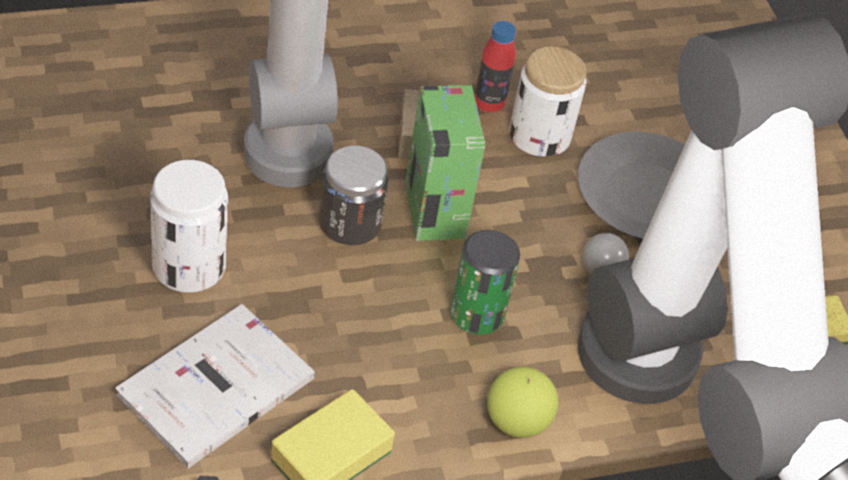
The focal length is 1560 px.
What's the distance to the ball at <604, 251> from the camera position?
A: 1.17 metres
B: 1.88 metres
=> B: 1.88 metres
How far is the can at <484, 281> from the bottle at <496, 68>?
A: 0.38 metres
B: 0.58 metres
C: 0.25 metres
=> A: 0.38 metres
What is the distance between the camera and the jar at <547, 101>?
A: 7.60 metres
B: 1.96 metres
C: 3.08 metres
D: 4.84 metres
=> B: 1.96 metres
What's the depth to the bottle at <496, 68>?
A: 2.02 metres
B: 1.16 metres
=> A: 2.02 metres
